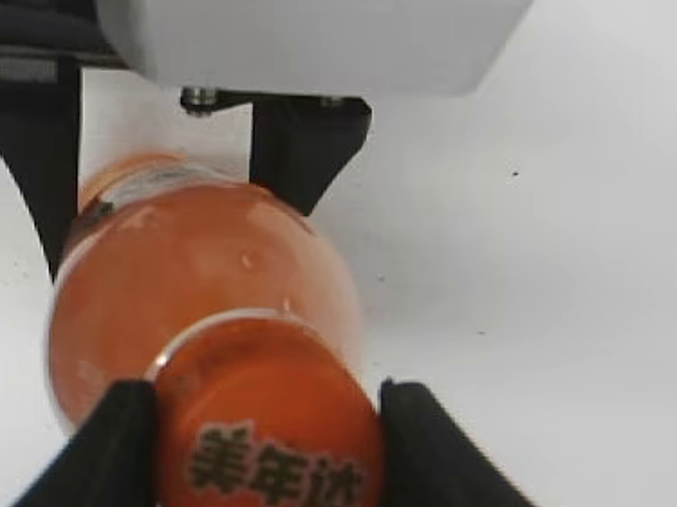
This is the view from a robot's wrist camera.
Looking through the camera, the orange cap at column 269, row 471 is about 10 cm away.
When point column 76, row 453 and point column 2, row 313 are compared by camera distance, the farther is point column 2, row 313.
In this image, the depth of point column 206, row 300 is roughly 13 cm.
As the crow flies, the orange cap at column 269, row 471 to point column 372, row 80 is 8 cm.
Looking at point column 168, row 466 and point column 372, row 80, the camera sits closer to point column 168, row 466.
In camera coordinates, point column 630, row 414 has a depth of 40 cm.
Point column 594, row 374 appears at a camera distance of 39 cm.
